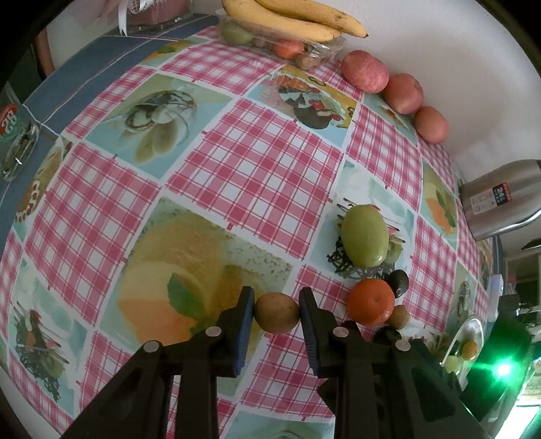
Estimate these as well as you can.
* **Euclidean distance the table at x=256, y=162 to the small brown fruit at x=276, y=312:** 11.9 centimeters
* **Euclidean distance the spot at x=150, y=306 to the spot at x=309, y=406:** 14.8 centimeters
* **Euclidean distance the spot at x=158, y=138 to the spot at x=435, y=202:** 34.4 centimeters
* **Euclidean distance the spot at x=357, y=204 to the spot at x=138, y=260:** 19.1 centimeters
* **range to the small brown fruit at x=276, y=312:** 10.4 centimeters
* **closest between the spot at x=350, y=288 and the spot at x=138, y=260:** The spot at x=138, y=260
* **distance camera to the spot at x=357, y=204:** 18.5 centimeters
